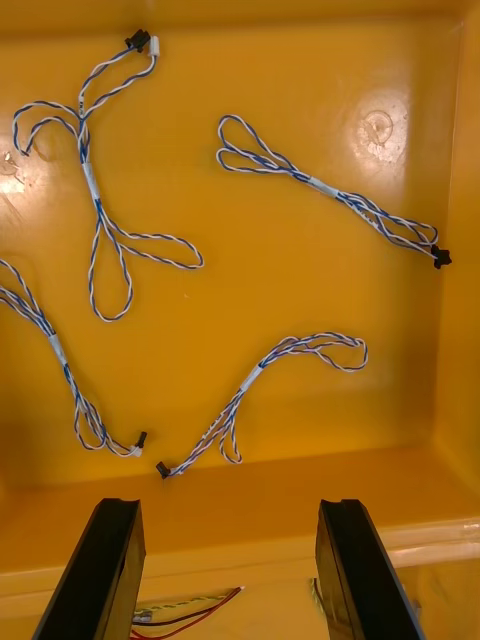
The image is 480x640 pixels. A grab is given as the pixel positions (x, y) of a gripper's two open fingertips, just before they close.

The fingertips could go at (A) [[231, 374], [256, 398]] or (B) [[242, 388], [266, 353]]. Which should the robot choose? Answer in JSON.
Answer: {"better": "A", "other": "slips"}

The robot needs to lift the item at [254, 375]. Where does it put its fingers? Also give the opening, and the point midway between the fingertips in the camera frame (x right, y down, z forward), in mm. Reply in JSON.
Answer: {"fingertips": [[244, 350], [274, 379]], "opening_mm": 29, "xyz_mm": [18, 29, 255]}

